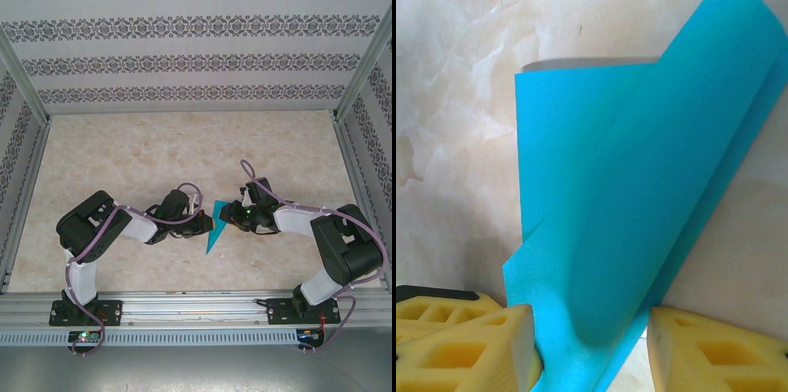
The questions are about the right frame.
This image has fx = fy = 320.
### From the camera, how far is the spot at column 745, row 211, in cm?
7.0 cm

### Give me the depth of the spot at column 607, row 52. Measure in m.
0.083 m

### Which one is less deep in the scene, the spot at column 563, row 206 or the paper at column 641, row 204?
The paper at column 641, row 204

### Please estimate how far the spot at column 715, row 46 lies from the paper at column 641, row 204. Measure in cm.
3.7 cm

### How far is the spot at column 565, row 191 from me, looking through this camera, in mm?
100 mm

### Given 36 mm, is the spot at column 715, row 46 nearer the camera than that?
No

